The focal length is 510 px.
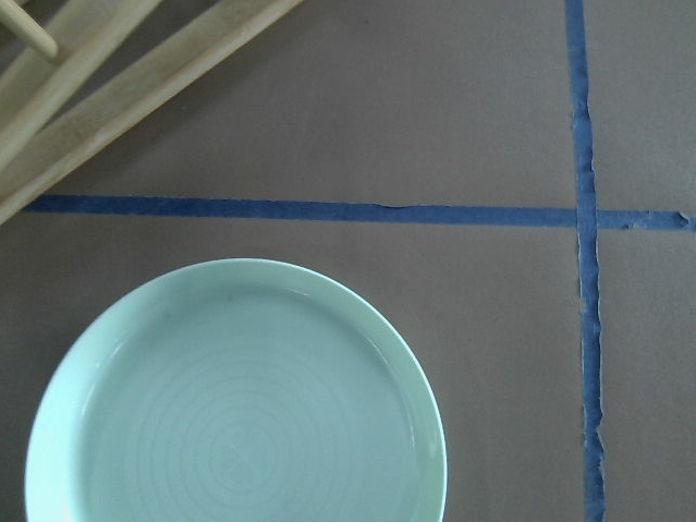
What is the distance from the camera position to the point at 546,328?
24.6cm

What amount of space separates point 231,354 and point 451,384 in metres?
0.106

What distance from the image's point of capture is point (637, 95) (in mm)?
262

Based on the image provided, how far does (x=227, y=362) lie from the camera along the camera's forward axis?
0.241 m

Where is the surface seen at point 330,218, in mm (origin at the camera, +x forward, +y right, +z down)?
(257, -9, -22)

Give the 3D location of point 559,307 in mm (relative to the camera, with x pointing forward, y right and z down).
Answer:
(247, 103, 23)

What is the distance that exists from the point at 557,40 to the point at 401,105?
90 millimetres

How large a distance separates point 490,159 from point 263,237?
123mm

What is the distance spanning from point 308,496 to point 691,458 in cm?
17.9

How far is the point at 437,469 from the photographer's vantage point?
22.3cm

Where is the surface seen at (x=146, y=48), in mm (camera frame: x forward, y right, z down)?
(271, -108, -114)

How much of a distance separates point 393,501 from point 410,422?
3.6cm

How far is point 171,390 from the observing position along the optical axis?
0.784 ft

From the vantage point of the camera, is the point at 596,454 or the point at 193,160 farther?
the point at 193,160

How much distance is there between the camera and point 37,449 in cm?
22.2

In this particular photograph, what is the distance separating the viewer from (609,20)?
26.9 cm

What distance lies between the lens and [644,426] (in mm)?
237

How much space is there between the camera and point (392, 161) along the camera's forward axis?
26.1 cm

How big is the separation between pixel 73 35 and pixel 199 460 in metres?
0.190
